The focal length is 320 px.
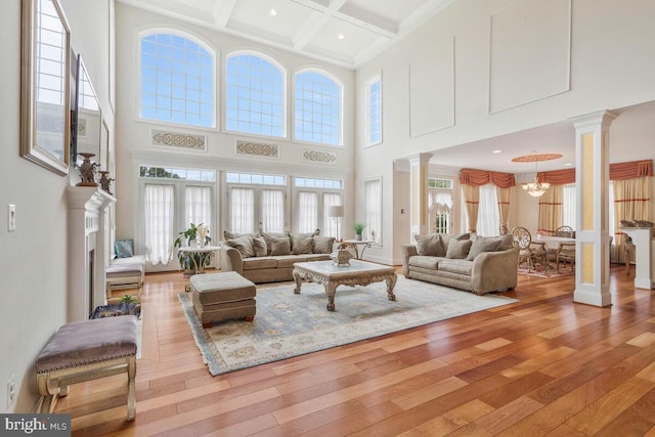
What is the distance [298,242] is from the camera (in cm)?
639

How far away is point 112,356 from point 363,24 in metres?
7.51

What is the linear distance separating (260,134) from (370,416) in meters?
6.89

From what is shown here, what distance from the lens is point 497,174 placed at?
33.2ft

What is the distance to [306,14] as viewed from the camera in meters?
6.99

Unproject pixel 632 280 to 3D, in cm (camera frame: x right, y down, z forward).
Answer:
(567, 116, 596)

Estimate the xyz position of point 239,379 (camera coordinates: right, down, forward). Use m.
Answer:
(-0.64, 1.17, 2.33)

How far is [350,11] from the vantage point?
6.74m

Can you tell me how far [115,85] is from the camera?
6.13 metres

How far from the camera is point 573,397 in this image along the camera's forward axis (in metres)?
2.10

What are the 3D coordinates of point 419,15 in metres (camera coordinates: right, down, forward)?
(1.95, -4.31, 6.83)

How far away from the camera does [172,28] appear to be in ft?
22.1

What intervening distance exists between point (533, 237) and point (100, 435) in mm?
8182

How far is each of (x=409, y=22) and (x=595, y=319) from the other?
6.56m

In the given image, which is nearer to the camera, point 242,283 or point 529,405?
point 529,405

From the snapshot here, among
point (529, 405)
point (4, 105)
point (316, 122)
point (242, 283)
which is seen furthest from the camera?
point (316, 122)

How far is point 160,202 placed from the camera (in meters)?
6.56

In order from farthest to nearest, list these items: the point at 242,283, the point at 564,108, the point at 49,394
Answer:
the point at 564,108
the point at 242,283
the point at 49,394

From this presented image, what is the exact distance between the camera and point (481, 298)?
15.1 ft

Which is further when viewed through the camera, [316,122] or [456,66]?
[316,122]

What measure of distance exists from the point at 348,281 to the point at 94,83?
12.7 ft

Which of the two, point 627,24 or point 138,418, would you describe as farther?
point 627,24

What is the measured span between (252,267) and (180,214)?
243 centimetres
